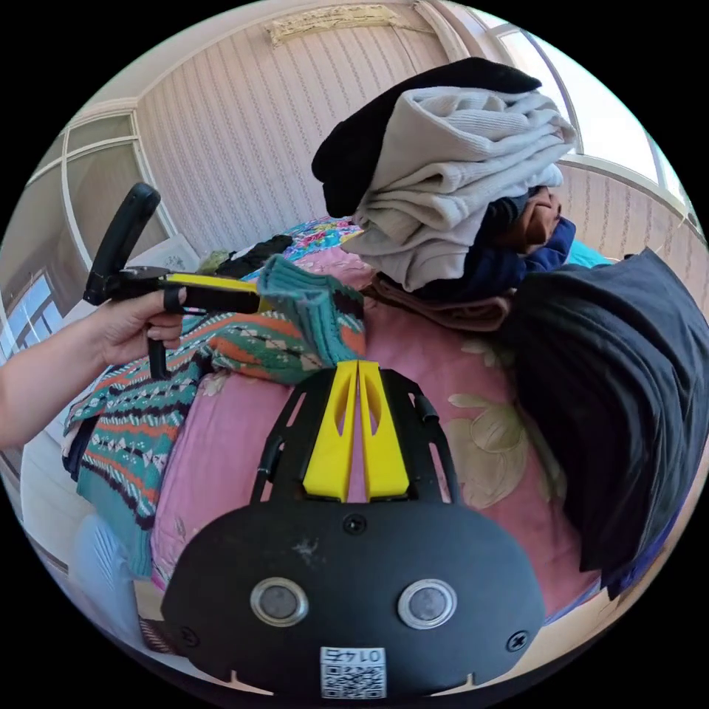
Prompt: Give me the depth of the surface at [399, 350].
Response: 10.6 inches.

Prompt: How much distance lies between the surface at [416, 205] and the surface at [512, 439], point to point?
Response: 9.5 inches.

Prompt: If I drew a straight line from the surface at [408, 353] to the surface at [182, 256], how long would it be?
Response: 90.4 inches.

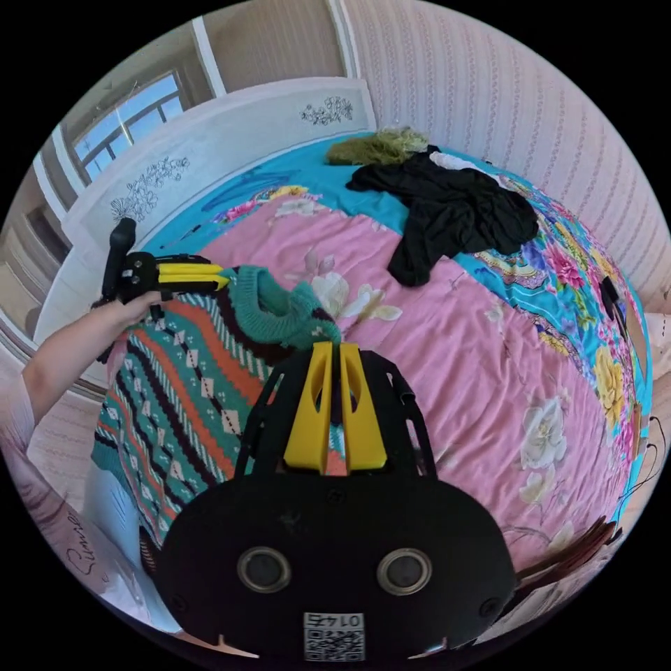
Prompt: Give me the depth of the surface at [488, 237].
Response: 14.3 inches.

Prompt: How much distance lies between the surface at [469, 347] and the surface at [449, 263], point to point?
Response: 7.0 inches.

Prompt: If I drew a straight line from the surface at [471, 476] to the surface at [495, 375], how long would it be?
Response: 6.0 inches.

